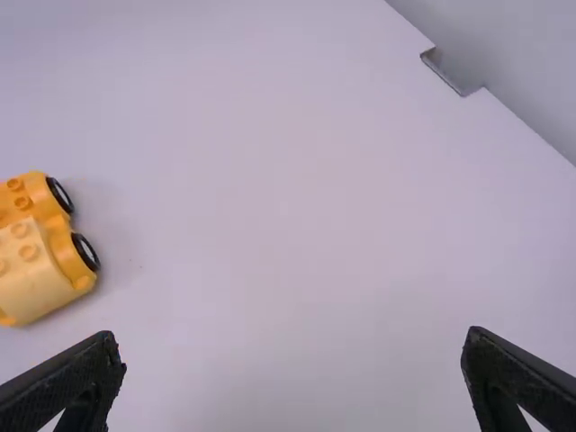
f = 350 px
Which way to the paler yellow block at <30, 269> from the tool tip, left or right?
Left.
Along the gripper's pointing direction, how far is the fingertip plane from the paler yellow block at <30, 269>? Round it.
Approximately 4 inches.
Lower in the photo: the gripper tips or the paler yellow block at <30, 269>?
The gripper tips.
